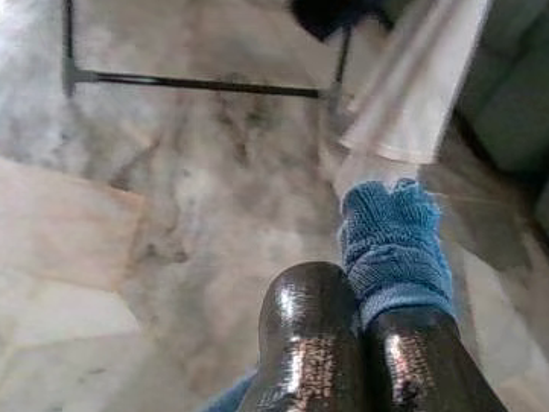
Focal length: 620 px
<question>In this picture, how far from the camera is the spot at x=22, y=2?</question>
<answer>129.3 centimetres</answer>
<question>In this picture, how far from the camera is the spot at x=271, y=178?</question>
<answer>116.7 centimetres</answer>
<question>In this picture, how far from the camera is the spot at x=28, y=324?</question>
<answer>82.1 centimetres</answer>
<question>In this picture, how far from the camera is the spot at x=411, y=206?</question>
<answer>9.5 centimetres</answer>
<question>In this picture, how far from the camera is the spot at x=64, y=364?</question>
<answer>79.9 centimetres</answer>
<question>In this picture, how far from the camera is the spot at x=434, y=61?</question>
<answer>75.2 centimetres</answer>
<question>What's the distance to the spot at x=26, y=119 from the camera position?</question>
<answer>107.1 centimetres</answer>
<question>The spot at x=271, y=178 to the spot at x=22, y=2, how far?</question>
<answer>62.2 centimetres</answer>
